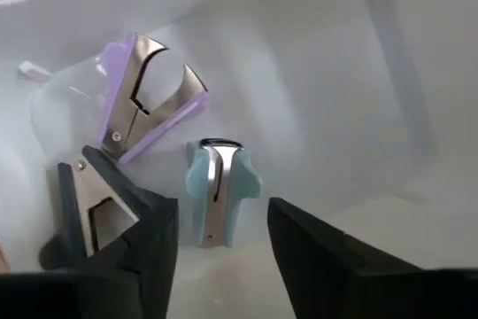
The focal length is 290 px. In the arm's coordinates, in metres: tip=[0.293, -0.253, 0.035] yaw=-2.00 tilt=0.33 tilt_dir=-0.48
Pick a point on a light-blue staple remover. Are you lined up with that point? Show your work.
Light-blue staple remover: at (219, 188)
Spot straight below the gripper: (223, 201)
Gap right in the image ~ -0.002 m
Gap up in the image ~ 0.006 m
Image right, in the arm's axes = (cos(yaw), sin(yaw)) = (cos(-2.00), sin(-2.00)) = (-0.416, -0.909)
Image up, in the arm's axes = (-sin(yaw), cos(yaw)) = (0.909, -0.416)
Move = gap right * image right + gap up * image up = -0.002 * (-0.416, -0.909) + 0.006 * (0.909, -0.416) = (0.006, -0.001) m
Goal = tip + move = (0.293, -0.253) + (0.006, -0.001) = (0.299, -0.254) m
Length of the move = sqrt(0.006**2 + (-0.001)**2) = 0.006 m
Lined up (within 0.02 m)? 0.006 < 0.02, so yes
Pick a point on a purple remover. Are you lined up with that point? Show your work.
Purple remover: at (122, 109)
Spot straight below the gripper: (223, 201)
Gap right in the image ~ -0.045 m
Gap up in the image ~ 0.040 m
Image right, in the arm's axes = (cos(yaw), sin(yaw)) = (cos(-2.00), sin(-2.00)) = (-0.416, -0.909)
Image up, in the arm's axes = (-sin(yaw), cos(yaw)) = (0.909, -0.416)
Move = gap right * image right + gap up * image up = -0.045 * (-0.416, -0.909) + 0.040 * (0.909, -0.416) = (0.055, 0.024) m
Goal = tip + move = (0.293, -0.253) + (0.055, 0.024) = (0.348, -0.229) m
Length of the move = sqrt(0.055**2 + 0.024**2) = 0.060 m
Lined up (within 0.02 m)? 0.060 >= 0.02, so no
